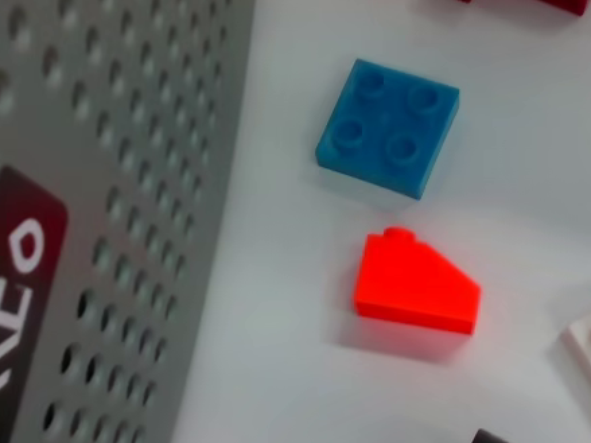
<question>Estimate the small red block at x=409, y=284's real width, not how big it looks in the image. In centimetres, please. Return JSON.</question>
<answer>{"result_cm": 2.1}</answer>
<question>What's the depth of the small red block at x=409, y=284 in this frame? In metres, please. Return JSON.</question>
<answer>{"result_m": 0.210}</answer>
